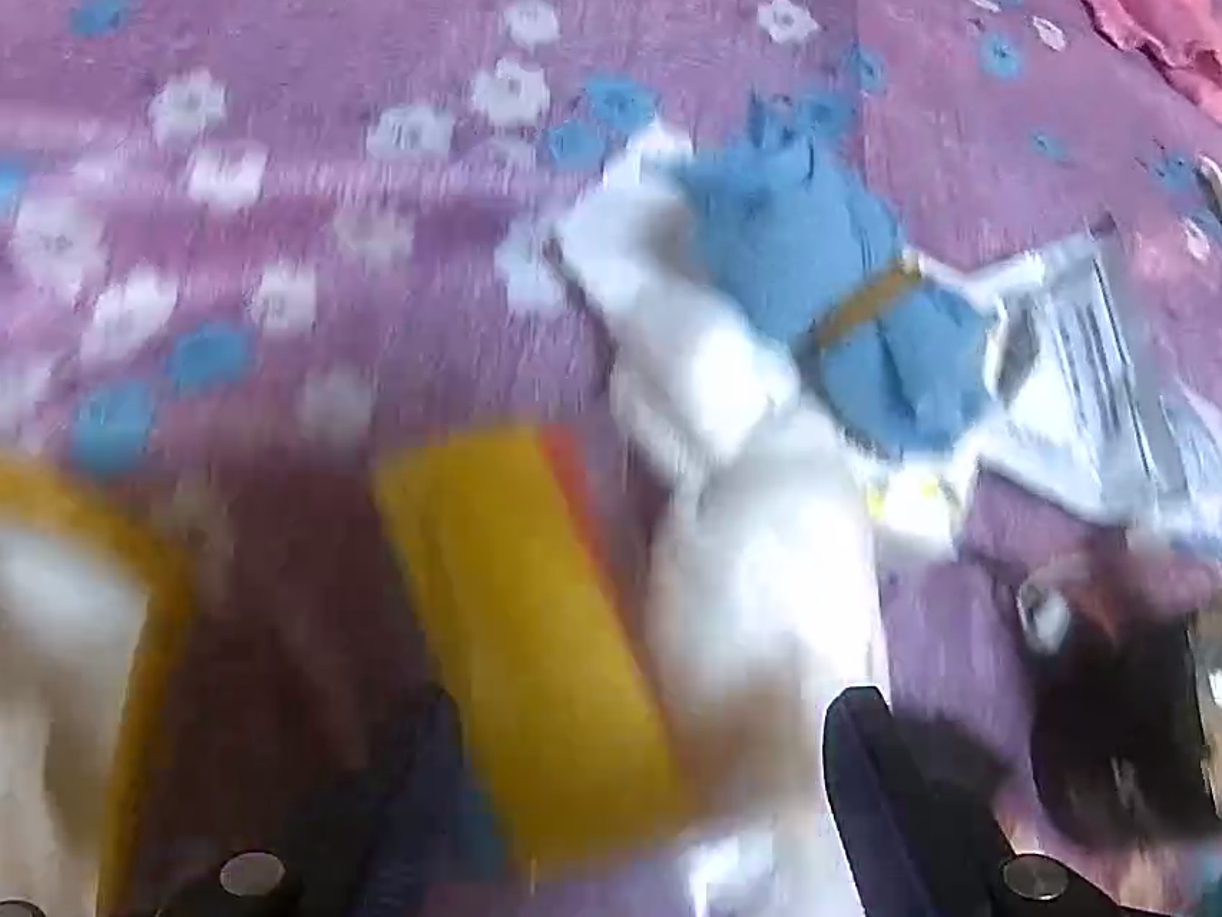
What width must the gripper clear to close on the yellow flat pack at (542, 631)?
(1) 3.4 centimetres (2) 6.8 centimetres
(1)

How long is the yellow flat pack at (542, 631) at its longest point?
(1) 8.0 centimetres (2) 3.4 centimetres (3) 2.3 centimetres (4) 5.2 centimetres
(1)

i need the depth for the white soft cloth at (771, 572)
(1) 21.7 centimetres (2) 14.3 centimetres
(2)

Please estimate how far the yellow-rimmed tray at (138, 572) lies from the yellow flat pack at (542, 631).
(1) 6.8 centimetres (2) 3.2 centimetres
(1)

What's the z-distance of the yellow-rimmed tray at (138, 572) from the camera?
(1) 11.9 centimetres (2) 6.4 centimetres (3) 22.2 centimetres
(1)

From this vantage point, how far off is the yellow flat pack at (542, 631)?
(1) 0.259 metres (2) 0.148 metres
(2)

